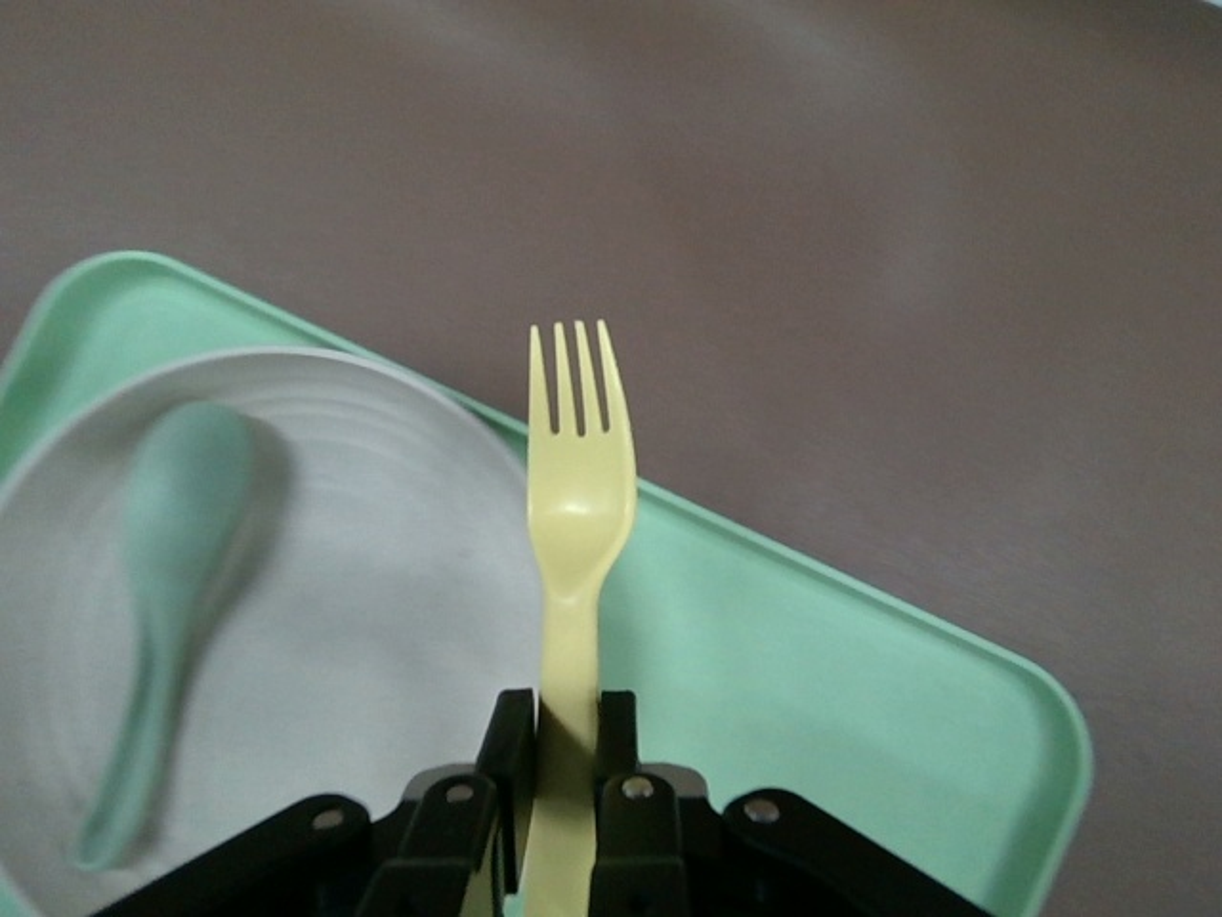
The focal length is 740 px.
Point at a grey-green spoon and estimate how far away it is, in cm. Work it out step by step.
Location: (172, 574)
Edges: (140, 832), (201, 404)
Size in pixels = √((201 - 140)² + (832 - 404)²) = 432 px
True size ≈ 13.8 cm
Depth = focal length · true size / size in pixels = 740 · 13.8 / 432 = 23.6 cm
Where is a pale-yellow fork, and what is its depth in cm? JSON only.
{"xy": [571, 507], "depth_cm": 17.1}
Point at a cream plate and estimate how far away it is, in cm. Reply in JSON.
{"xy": [354, 631], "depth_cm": 24.3}
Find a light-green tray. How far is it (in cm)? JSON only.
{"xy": [839, 709], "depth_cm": 24.4}
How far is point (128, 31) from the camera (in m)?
0.27
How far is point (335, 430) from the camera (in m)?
0.24
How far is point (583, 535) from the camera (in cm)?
16.7
